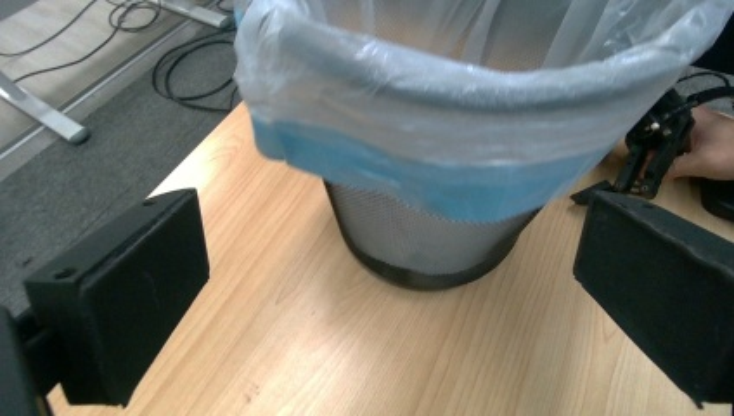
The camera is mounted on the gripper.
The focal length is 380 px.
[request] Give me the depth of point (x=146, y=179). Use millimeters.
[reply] Roughly 1249 mm from the viewpoint.
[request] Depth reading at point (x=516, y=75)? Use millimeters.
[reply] Approximately 132 mm.
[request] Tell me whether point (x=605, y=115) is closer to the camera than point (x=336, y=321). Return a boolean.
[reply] True
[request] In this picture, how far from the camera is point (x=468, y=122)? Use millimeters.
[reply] Its depth is about 135 mm.
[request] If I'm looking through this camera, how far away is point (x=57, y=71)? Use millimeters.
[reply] The camera is 1541 mm from point (x=57, y=71).
